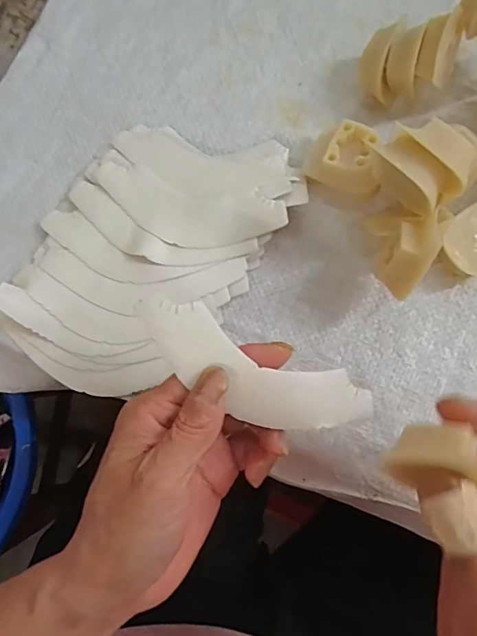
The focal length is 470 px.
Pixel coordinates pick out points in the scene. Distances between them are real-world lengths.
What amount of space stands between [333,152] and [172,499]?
20.8 cm

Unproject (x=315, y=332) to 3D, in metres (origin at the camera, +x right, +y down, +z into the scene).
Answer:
(0.046, 0.008, 0.283)

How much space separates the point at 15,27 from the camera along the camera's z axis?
32.8 cm

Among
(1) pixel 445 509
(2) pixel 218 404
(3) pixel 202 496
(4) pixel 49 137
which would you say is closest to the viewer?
(1) pixel 445 509

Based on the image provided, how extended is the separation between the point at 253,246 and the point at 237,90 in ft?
0.38

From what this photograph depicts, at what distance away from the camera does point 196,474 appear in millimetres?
235

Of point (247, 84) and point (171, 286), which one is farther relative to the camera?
point (247, 84)

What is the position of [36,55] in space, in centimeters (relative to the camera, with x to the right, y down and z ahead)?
(-13.7, -17.8, 32.0)

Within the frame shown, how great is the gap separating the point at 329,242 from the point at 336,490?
15.0 centimetres

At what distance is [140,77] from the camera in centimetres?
32.0

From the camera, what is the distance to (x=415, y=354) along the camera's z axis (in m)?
0.28

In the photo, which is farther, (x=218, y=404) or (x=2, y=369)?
(x=2, y=369)

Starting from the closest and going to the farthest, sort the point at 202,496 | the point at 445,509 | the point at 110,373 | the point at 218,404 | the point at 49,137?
the point at 445,509, the point at 218,404, the point at 202,496, the point at 110,373, the point at 49,137

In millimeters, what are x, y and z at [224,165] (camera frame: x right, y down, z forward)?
(-9, -94, 290)

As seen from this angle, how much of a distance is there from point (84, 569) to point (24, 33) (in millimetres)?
340

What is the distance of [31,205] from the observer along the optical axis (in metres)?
0.30

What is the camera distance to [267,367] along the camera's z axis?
21.3 cm

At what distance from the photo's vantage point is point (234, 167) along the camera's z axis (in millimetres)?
289

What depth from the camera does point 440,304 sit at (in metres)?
0.29

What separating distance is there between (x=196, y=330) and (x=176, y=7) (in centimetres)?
25.6

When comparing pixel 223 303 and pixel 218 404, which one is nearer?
pixel 218 404

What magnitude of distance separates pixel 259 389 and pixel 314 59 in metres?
0.24

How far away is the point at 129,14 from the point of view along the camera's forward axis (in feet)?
1.08
